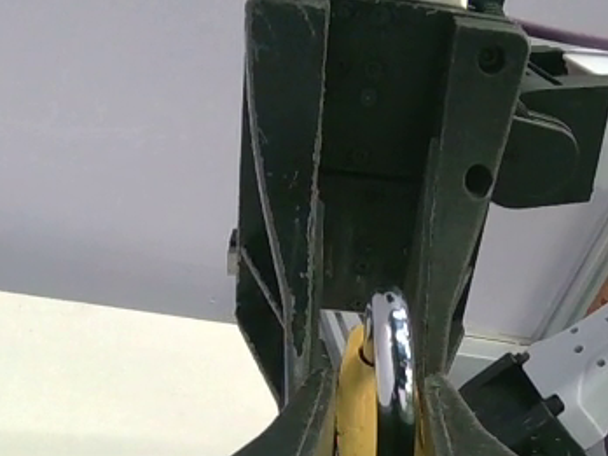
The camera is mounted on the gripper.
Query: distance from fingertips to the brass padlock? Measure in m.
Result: 0.031 m.
